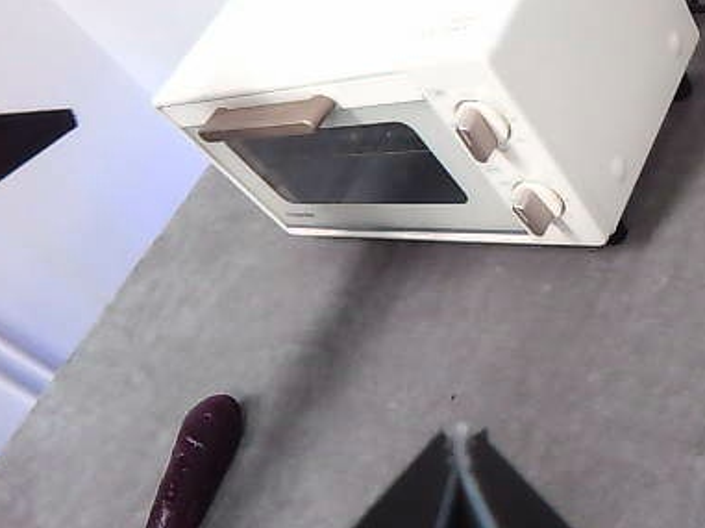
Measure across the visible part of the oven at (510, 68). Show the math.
True size ≈ 40.9 cm
Endpoints: (218, 170), (685, 8)
Size in the image = √((685 - 218)² + (170 - 8)²) = 494 px
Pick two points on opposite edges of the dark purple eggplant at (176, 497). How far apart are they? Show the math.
True size ≈ 4.1 cm
Endpoints: (158, 489), (206, 512)
Size in the image = √((206 - 158)² + (512 - 489)²) = 53 px
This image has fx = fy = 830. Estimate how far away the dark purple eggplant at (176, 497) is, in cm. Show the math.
Depth = focal length · true size / size in the image = 830 · 4.1 / 53 = 64.2 cm
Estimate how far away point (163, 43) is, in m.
1.33
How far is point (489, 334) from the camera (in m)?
0.62
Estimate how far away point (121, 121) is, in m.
1.54
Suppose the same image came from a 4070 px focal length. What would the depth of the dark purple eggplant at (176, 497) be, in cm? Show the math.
Depth = focal length · true size / size in the image = 4070 · 4.1 / 53 = 314.8 cm
